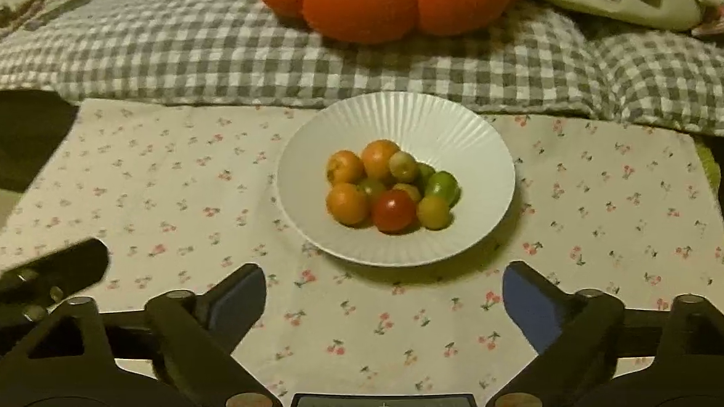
> When sorting by increasing size, is it an error if the dark red tomato at x=392, y=213 comes later than the white plate at x=440, y=132?
Yes.
> Which of the dark red tomato at x=392, y=213 or the white plate at x=440, y=132 would leave more free room in a box after being packed?
The dark red tomato.
